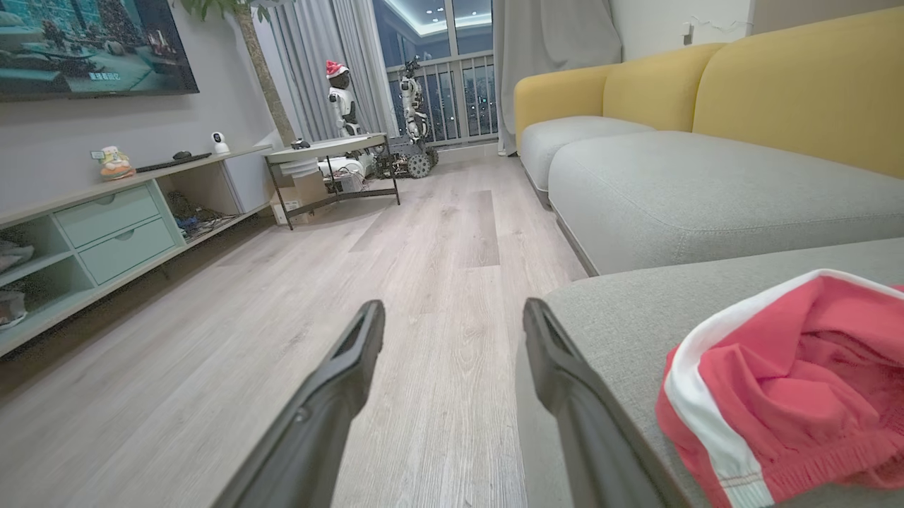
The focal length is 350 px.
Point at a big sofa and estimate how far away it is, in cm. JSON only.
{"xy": [705, 183], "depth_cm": 71.2}
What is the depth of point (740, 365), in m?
0.192
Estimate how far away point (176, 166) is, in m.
1.695
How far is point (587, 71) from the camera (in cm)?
240.2
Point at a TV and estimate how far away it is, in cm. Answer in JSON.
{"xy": [92, 42], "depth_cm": 150.1}
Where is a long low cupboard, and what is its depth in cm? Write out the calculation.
Position in the image: (106, 233)
Edge pixels: (98, 184), (146, 271)
Apparent size = √((146 − 98)² + (271 − 184)²) = 99 px
Physical size ≈ 36.9 cm
Depth = focal length × physical size / apparent size = 350 × 36.9 / 99 = 130.5 cm
